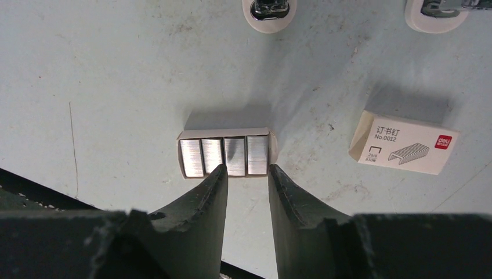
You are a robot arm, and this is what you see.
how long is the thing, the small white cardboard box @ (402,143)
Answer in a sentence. The actual length of the small white cardboard box @ (402,143) is close to 5.7 centimeters.
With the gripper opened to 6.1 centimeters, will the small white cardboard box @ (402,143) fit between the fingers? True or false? true
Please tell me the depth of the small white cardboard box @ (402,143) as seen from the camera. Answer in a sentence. By my estimate, the small white cardboard box @ (402,143) is 14.6 centimeters from the camera.
